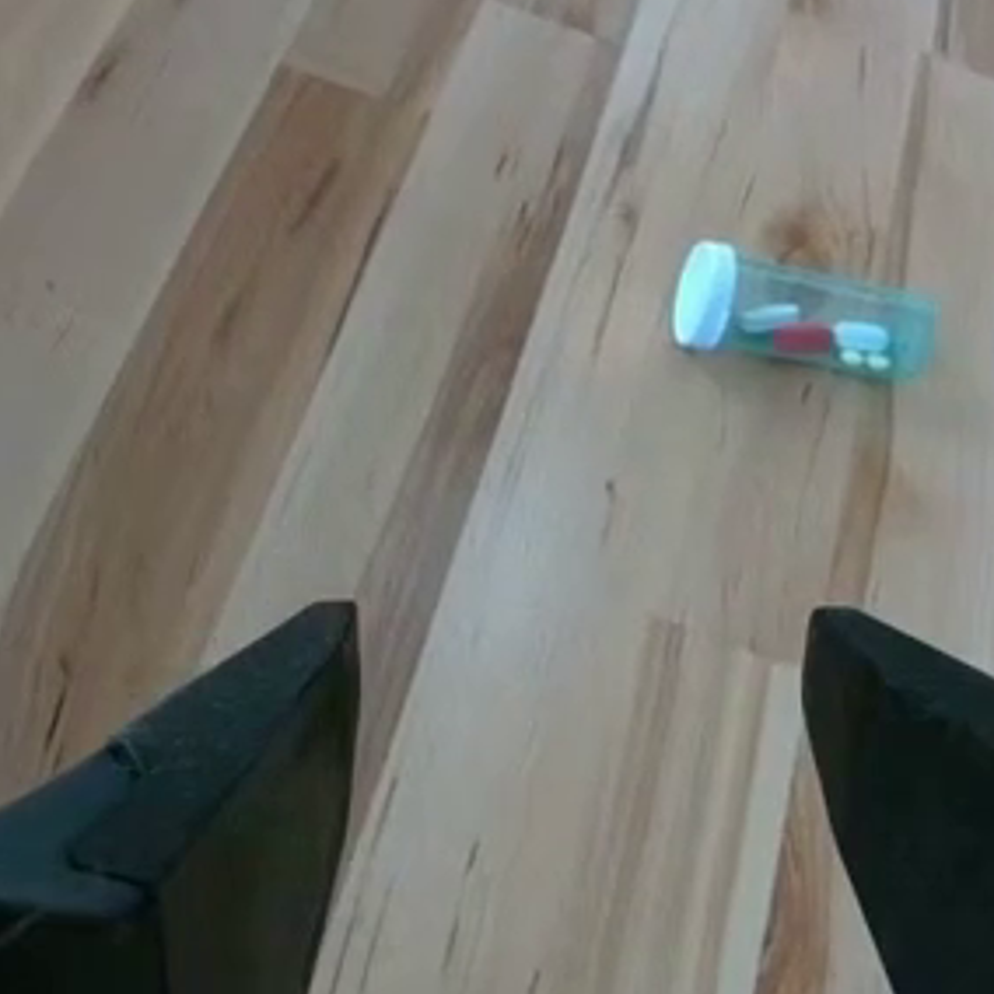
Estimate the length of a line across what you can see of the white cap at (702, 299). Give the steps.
Actual span ~ 2.7 cm
Opposite edges: (696, 349), (711, 242)
Span in pixels = sqrt((711 - 696)**2 + (349 - 242)**2) = 108 px
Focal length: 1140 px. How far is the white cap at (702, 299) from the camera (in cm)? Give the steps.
Depth = focal length * actual span / span in pixels = 1140 * 2.7 / 108 = 28.5 cm
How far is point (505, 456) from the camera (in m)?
0.273
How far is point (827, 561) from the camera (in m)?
0.277
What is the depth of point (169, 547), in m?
0.250
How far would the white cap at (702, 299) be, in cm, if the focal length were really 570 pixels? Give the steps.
Depth = focal length * actual span / span in pixels = 570 * 2.7 / 108 = 14.2 cm
